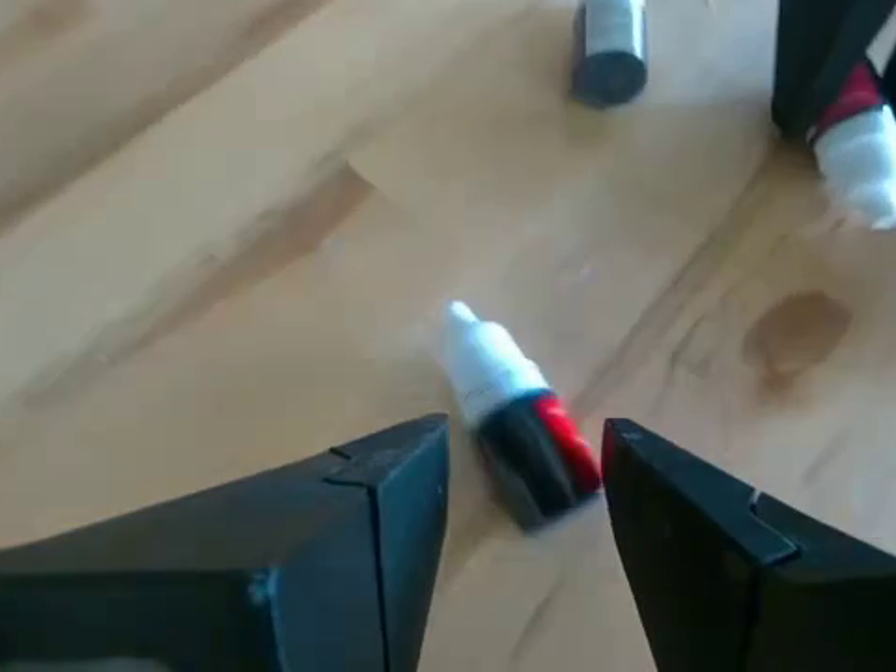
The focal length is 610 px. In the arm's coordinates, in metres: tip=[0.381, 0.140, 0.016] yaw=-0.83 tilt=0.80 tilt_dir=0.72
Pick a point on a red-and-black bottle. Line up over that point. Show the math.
Red-and-black bottle: at (525, 428)
Where the gripper would land: (526, 463)
Error right in the image ≈ 0.000 m
Error up in the image ≈ 0.007 m
Image right, in the arm's axes = (cos(yaw), sin(yaw)) = (cos(-0.83), sin(-0.83)) = (0.675, -0.738)
Image up, in the arm's axes = (-sin(yaw), cos(yaw)) = (0.738, 0.675)
Move = error right × image right + error up × image up = 0.000 × (0.675, -0.738) + 0.007 × (0.738, 0.675) = (0.005, 0.005) m
Goal = tip + move = (0.381, 0.140) + (0.005, 0.005) = (0.386, 0.145) m
Length of the move = √(0.005² + 0.005²) = 0.007 m
Lined up before the move (within 0.02 m)? 0.007 < 0.02, so yes
